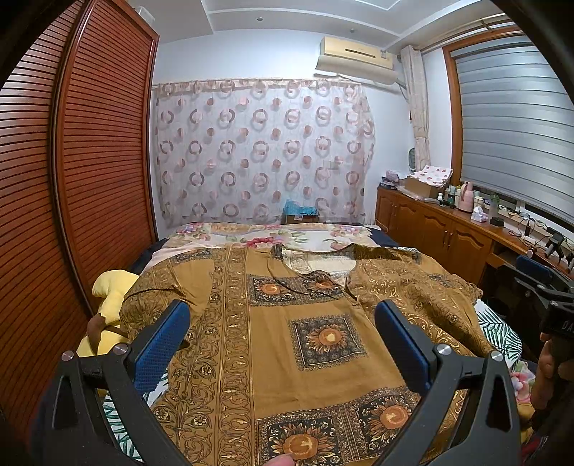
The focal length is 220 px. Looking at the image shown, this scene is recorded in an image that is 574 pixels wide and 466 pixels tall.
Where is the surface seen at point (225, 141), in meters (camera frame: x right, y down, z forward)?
(-0.529, -0.941, 1.910)

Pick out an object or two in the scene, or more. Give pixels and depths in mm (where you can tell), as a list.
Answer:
- yellow soft toy (107, 297): 400 mm
- bed (287, 234): 1374 mm
- wardrobe (89, 179)

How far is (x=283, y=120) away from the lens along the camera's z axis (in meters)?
1.883

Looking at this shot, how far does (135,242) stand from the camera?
101.6cm

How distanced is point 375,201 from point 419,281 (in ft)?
6.733

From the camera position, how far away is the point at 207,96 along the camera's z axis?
1.721m

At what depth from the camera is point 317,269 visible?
1.522 feet

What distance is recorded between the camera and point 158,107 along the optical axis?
1692 millimetres

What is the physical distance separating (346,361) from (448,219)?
4.846 feet

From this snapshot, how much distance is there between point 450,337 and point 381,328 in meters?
0.251

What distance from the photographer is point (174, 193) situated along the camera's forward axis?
6.687ft

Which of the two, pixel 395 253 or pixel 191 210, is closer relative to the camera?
pixel 395 253

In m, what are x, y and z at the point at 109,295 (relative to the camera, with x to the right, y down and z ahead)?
(-0.412, 0.131, 0.405)

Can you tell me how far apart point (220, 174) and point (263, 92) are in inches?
35.87

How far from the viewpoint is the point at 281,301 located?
14.44 inches

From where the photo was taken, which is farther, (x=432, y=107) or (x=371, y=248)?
(x=432, y=107)

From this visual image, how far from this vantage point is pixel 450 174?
146.3cm

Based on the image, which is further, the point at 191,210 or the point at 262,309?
the point at 191,210
